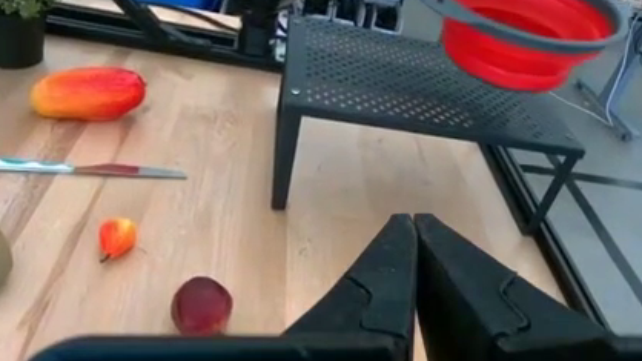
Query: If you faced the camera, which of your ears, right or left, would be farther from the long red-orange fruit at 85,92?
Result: Left.
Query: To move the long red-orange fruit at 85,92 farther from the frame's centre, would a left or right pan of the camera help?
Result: Right.
